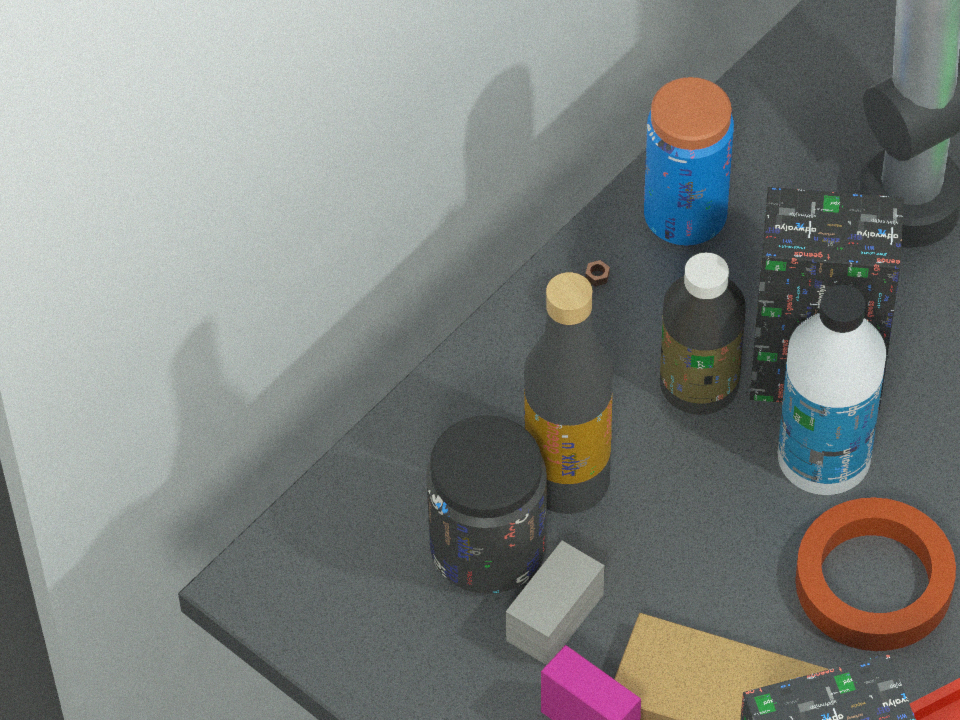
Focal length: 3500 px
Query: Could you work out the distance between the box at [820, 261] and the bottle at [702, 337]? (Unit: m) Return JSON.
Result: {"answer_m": 0.11}
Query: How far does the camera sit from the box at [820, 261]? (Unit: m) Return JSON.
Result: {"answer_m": 2.36}
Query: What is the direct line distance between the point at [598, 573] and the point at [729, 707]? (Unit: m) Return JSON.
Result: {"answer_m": 0.13}
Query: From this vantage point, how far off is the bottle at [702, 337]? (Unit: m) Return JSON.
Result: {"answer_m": 2.42}
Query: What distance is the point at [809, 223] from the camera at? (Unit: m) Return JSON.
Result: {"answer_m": 2.38}
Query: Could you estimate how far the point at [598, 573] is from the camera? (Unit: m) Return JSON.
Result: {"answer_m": 2.39}
